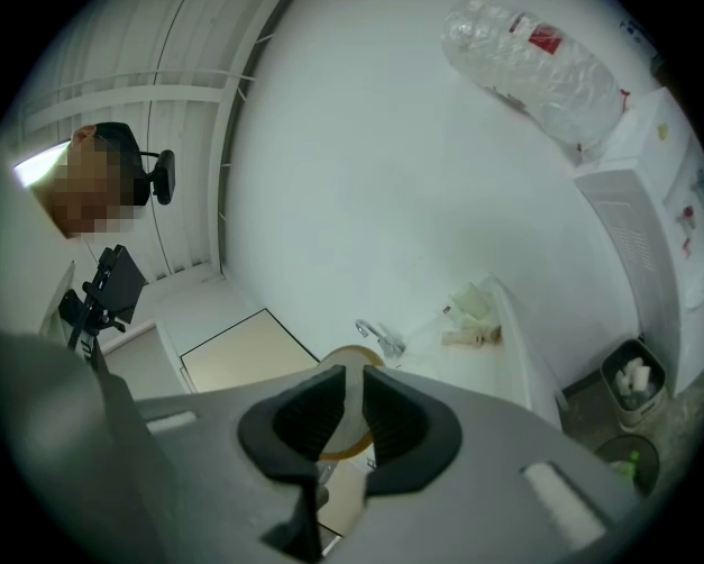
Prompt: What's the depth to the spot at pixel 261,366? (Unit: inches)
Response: 45.3 inches, roughly.

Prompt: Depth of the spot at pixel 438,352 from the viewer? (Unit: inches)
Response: Somewhere near 21.3 inches.

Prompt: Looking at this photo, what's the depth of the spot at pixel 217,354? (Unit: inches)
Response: The spot at pixel 217,354 sits about 42.7 inches away.

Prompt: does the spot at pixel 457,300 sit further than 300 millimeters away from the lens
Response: yes

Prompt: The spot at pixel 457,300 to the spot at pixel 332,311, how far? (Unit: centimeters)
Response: Looks like 68.3 centimeters.

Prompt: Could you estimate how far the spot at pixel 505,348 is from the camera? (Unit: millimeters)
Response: About 241 millimeters.

